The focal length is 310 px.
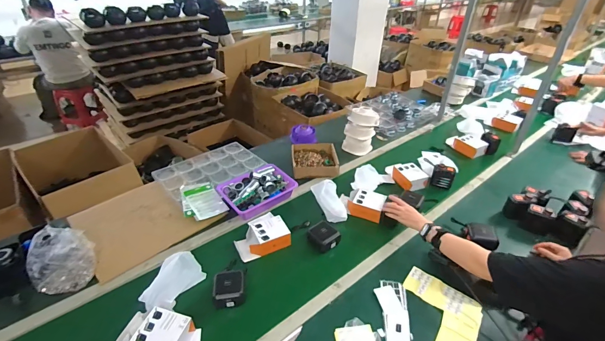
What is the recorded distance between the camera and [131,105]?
2397 mm

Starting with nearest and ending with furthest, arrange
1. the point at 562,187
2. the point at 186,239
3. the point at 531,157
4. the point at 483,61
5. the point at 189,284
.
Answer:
1. the point at 189,284
2. the point at 186,239
3. the point at 562,187
4. the point at 531,157
5. the point at 483,61

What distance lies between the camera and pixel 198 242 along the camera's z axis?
112.0 cm

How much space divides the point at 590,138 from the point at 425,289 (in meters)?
1.57

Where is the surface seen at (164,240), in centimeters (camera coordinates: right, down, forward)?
(-49.5, 25.1, 110.3)

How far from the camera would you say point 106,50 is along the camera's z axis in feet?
7.69

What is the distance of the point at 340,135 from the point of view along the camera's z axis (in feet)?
6.49

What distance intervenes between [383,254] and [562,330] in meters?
0.50

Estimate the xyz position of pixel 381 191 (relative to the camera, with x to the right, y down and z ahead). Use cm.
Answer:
(36.1, 9.5, 140.0)

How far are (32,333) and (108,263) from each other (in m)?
0.24

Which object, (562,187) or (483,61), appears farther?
(483,61)

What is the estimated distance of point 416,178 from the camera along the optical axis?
1360 mm

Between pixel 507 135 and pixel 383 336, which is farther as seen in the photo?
pixel 507 135

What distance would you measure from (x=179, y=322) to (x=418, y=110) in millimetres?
1761

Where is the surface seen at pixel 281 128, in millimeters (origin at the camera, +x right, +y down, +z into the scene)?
(-168, -324, 2394)

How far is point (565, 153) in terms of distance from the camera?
1675 millimetres

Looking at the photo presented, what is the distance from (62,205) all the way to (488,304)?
173.6cm

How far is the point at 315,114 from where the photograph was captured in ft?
7.57

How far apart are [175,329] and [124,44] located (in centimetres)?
229.0

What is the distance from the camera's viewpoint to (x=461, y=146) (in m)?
1.66

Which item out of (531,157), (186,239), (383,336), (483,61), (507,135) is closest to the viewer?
(383,336)

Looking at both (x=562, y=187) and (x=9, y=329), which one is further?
(x=562, y=187)

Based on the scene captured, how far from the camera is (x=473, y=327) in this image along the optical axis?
0.86m
